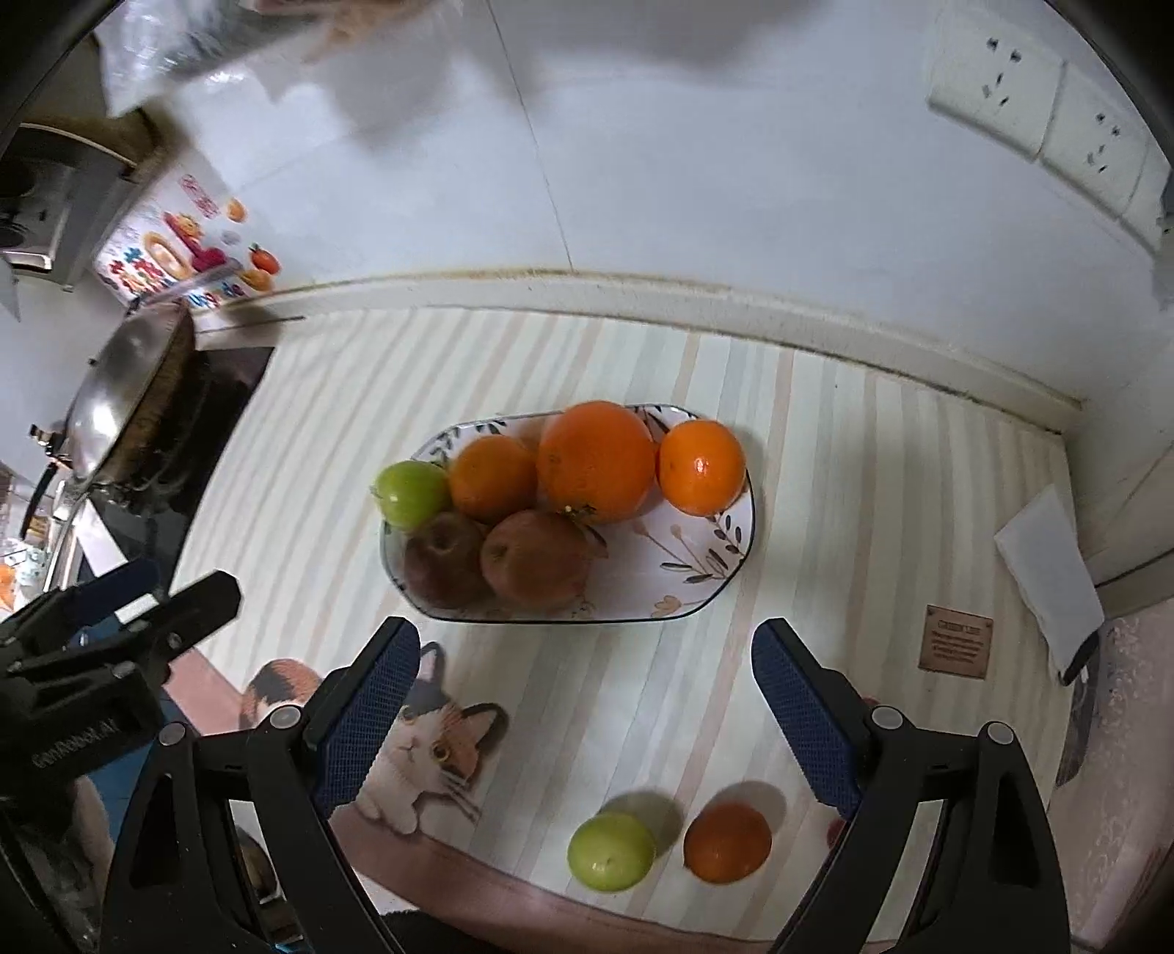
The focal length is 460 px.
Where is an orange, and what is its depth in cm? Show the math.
Location: (596, 452)
Edge pixels: (596, 401), (596, 522)
Size in pixels = 522 − 401 = 121 px
Actual size ≈ 7.6 cm
Depth = focal length × actual size / size in pixels = 460 × 7.6 / 121 = 28.9 cm
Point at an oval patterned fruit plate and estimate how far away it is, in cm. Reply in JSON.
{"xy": [662, 564], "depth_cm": 30.6}
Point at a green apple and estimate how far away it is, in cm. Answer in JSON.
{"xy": [613, 849], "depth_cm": 20.1}
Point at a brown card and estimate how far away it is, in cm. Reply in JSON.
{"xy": [955, 643], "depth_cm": 24.3}
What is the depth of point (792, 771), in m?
0.24
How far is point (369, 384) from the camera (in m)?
0.44
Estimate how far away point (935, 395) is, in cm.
31.9
